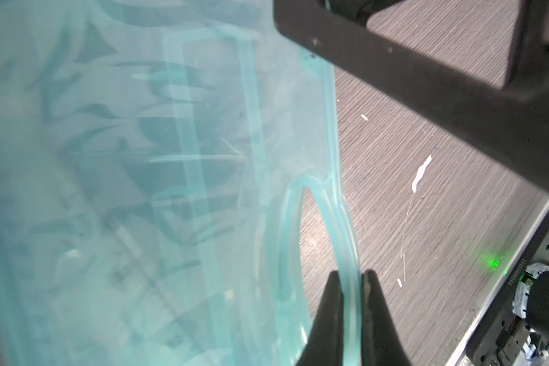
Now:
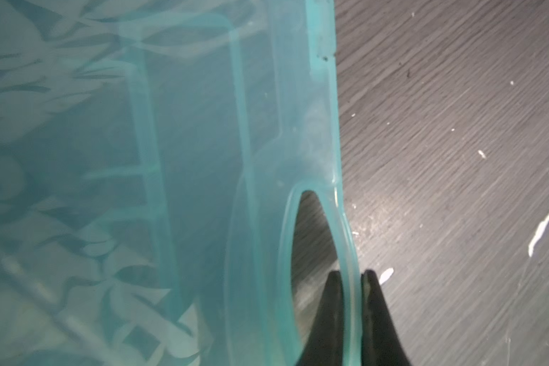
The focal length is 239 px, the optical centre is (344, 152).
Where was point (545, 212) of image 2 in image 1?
[423, 159]
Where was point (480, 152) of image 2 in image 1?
[363, 116]
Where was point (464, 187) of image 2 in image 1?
[352, 142]
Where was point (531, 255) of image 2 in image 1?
[414, 191]
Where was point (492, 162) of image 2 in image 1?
[374, 123]
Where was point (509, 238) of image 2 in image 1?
[395, 179]
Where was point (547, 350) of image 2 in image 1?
[437, 262]
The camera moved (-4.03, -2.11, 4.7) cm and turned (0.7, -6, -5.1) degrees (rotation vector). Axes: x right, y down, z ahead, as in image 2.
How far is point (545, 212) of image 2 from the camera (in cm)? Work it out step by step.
In image 1: (423, 159)
Lens distortion: small
With the camera's turn undone = (423, 159) rotated by (-0.7, 6, 5.1) degrees = (451, 171)
Parallax in x = 451 - 545 = -94 px
Pixels from centre = 451 - 344 = 107 px
Depth = (focal length * move right - pixels from centre * move ahead) / parallax = (239 * (-4.03) - 107 * 4.7) / (-94) = (-963.17 - 502.9) / (-94) = -1466.07 / (-94) = 15.6 cm
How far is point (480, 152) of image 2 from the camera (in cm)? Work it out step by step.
In image 1: (363, 116)
Lens distortion: small
With the camera's turn undone = (363, 116) rotated by (-0.7, 6, 5.1) degrees = (391, 121)
Parallax in x = 391 - 480 = -89 px
Pixels from centre = 391 - 344 = 47 px
Depth = (focal length * move right - pixels from centre * move ahead) / parallax = (239 * (-4.03) - 47 * 4.7) / (-89) = (-963.17 - 220.9) / (-89) = -1184.07 / (-89) = 13.3 cm
